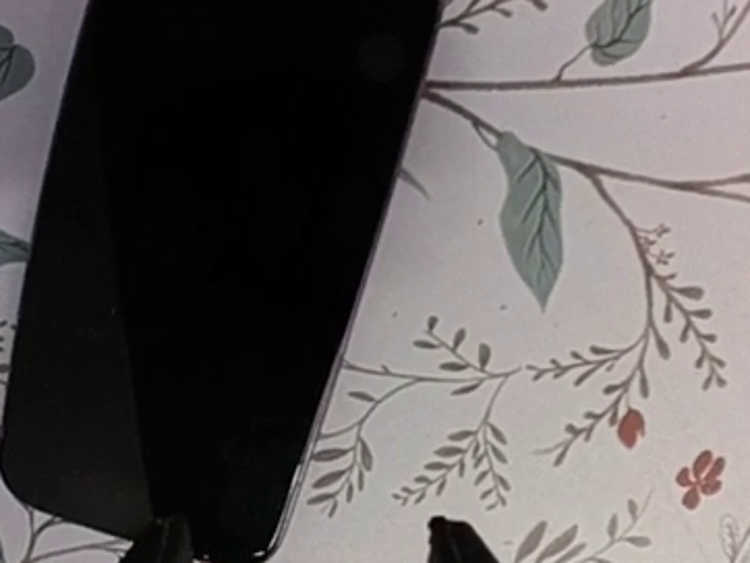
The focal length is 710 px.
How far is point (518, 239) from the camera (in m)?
0.154
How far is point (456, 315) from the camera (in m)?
0.155
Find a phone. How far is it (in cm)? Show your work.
Position in the image: (255, 44)
Edges: (45, 179), (366, 271)
Apparent span = √((366 - 45)² + (271 - 179)²) = 334 px
True span ≈ 7.0 cm
Distance = focal length · true span / apparent span = 710 · 7.0 / 334 = 14.9 cm
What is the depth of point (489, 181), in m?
0.152
